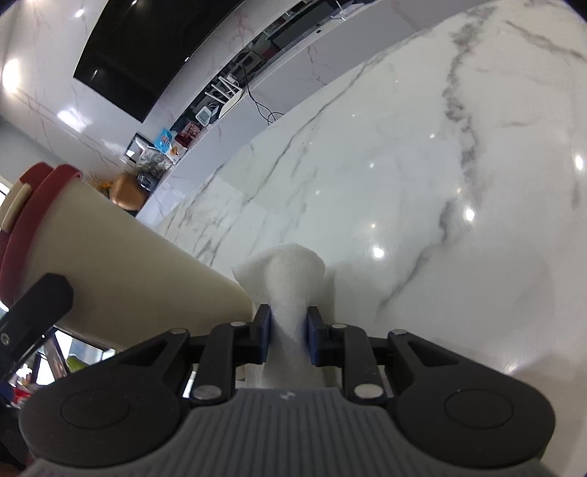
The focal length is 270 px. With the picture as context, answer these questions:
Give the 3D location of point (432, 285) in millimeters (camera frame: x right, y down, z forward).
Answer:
(74, 20, 127)

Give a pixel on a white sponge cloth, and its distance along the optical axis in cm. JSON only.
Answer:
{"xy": [284, 279], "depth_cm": 13.7}

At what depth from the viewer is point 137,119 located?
5.111 ft

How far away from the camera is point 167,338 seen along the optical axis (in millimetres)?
80

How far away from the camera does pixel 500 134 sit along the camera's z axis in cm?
12.6

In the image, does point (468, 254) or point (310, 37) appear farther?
point (310, 37)

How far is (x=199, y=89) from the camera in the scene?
149.8 centimetres

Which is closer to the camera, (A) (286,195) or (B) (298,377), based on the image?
(B) (298,377)

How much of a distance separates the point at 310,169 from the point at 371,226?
4.37 inches

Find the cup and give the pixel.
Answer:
[121,268]

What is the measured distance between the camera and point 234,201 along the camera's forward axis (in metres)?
0.36

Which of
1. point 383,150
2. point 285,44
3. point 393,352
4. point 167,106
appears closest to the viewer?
point 393,352

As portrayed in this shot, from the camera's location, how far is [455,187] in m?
0.14

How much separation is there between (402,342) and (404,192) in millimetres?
118

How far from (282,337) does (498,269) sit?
4.26 inches

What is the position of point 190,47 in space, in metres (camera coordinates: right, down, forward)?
(-0.553, -1.125, 1.175)

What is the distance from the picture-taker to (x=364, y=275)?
0.531ft

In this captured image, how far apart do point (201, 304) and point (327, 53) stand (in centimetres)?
134.2

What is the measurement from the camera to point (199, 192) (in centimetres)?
51.5
